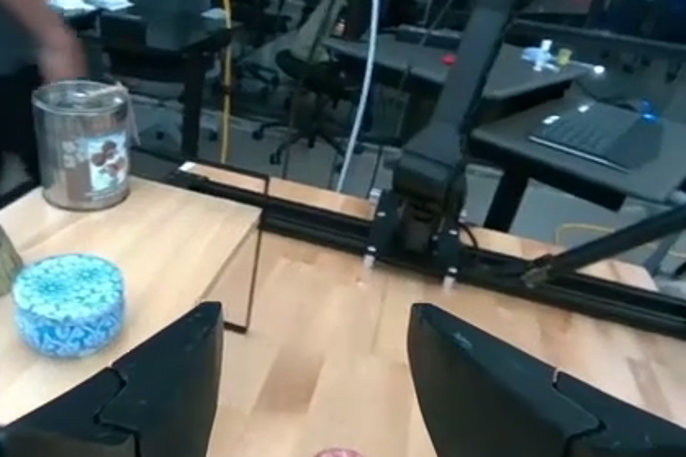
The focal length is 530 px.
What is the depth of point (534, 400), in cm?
6.6
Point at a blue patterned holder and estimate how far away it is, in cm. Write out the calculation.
Position in the image: (69, 287)
Opposite edges: (15, 312), (123, 300)
Span in pixels = √((123 − 15)² + (312 − 300)²) = 109 px
Physical span ≈ 5.8 cm
Depth = focal length × physical span / span in pixels = 530 × 5.8 / 109 = 28.2 cm
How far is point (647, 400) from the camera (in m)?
0.553
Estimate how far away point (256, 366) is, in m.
0.527
